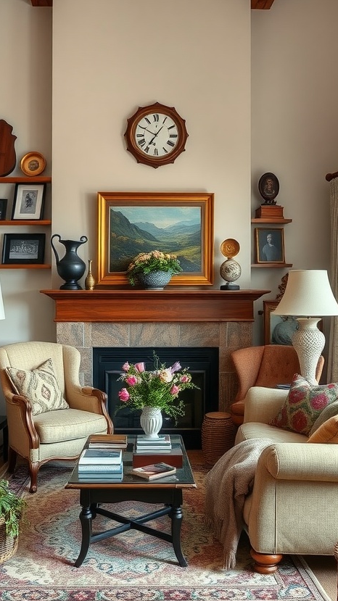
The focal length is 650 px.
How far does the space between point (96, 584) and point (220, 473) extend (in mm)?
943

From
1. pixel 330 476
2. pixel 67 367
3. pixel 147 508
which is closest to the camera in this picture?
pixel 330 476

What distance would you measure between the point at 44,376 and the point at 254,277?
2.11 m

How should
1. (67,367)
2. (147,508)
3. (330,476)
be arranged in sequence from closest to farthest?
(330,476) < (147,508) < (67,367)

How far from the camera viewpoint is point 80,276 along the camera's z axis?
542 cm

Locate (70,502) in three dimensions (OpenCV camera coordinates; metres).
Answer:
(-0.62, 1.27, 4.13)

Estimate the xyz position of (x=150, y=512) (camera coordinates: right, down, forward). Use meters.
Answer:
(-0.11, 1.24, 3.85)

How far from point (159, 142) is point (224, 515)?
332 centimetres

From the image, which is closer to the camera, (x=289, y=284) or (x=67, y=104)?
(x=289, y=284)

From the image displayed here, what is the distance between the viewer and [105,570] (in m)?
3.15

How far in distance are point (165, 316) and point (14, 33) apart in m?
2.85

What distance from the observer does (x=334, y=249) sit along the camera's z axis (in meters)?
5.60

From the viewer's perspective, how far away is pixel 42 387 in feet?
15.9

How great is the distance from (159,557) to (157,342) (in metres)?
2.40

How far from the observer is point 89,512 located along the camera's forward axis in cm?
319

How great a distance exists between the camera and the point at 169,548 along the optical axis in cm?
342

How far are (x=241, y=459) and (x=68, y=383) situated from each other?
2.10 m

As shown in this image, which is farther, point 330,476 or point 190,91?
point 190,91

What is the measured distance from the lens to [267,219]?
5.68 metres

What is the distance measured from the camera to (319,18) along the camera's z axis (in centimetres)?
579

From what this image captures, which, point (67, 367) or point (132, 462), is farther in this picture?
point (67, 367)

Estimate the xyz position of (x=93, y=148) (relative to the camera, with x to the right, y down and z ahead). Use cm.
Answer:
(-65, -131, 554)

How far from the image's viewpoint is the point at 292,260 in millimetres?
5876
